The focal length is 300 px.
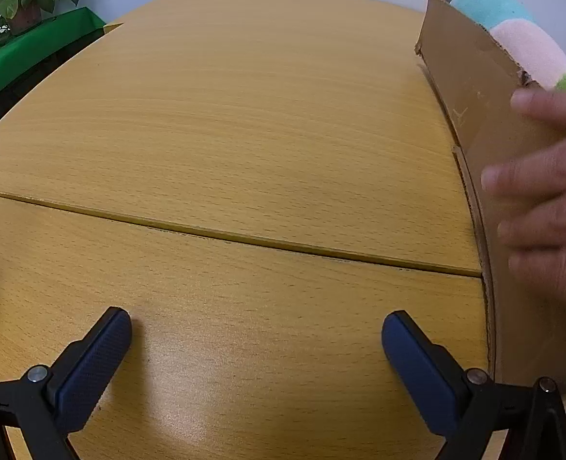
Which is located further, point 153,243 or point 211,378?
point 153,243

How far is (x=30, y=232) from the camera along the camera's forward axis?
128 millimetres

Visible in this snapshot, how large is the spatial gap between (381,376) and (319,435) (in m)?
0.034

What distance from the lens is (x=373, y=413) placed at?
9.7 cm

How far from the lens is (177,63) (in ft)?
0.809

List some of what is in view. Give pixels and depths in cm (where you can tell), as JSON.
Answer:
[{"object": "wooden table", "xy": [234, 120], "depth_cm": 19.0}, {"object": "cardboard box", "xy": [491, 115]}]

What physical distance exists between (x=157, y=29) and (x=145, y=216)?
1.143 feet

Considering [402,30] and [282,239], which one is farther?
[402,30]

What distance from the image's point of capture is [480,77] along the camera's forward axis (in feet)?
0.485

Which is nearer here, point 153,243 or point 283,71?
point 153,243

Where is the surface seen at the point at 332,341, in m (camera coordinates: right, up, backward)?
(0.021, -0.045, -0.114)

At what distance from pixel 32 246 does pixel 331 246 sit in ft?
0.536

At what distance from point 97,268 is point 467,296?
18.3 centimetres

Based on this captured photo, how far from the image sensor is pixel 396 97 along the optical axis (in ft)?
0.764

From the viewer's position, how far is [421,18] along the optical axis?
520 mm

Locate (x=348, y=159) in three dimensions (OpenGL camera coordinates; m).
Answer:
(0.041, 0.043, -0.176)

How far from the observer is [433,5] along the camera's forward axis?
21.1 centimetres

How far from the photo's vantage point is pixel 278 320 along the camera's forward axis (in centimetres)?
11.8
